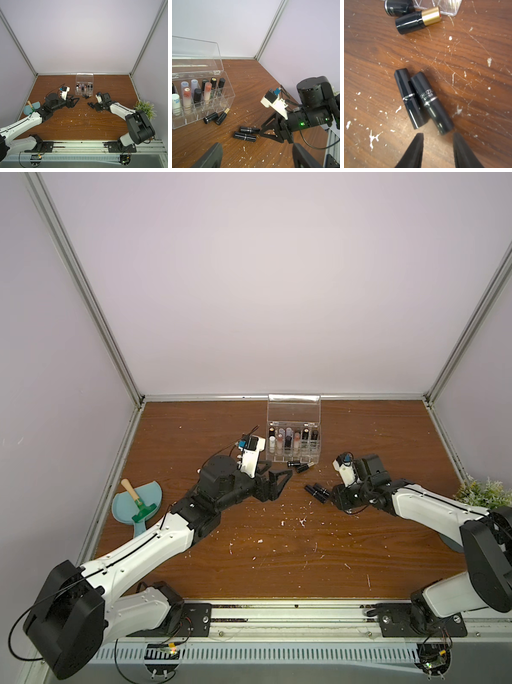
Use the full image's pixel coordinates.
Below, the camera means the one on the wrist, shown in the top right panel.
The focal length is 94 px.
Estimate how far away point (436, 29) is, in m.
0.14
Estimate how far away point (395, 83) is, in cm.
15.3
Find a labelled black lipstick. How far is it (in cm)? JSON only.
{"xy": [430, 101], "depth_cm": 11.8}
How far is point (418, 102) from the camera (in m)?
0.13
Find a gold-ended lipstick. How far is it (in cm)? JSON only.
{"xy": [417, 20], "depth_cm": 13.2}
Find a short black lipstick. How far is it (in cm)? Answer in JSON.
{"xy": [397, 7], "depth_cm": 14.1}
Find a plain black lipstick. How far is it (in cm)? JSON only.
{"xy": [409, 100], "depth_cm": 12.5}
